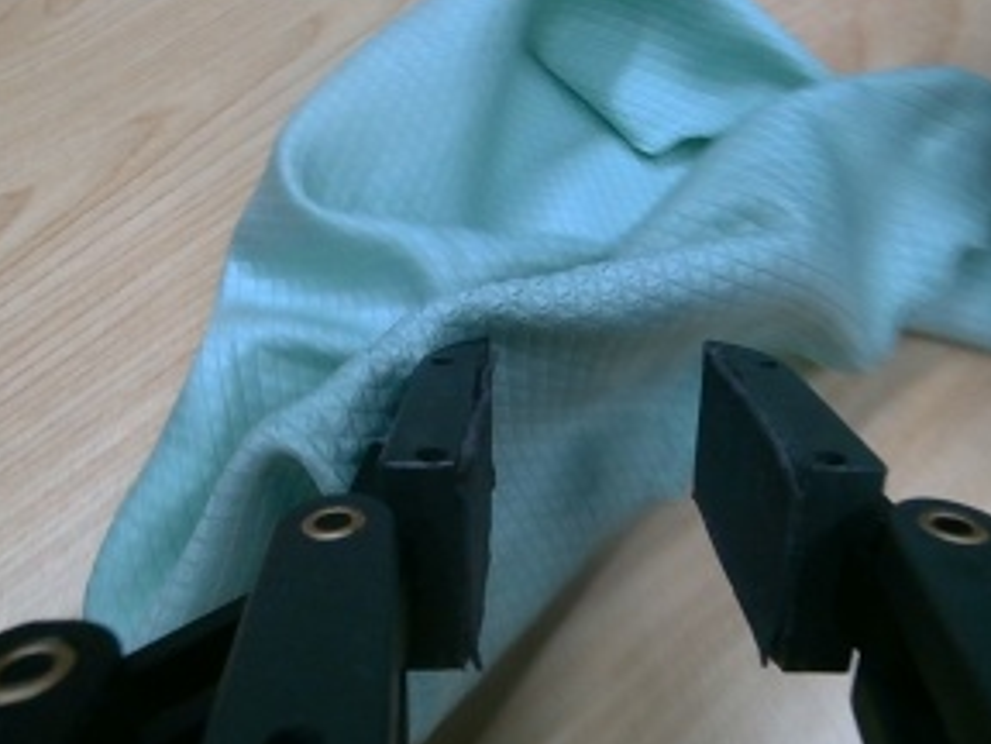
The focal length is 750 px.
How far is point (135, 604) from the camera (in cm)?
11.0
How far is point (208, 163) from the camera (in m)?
0.176
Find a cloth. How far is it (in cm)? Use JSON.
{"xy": [621, 170], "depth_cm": 16.9}
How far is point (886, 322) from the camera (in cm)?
13.6
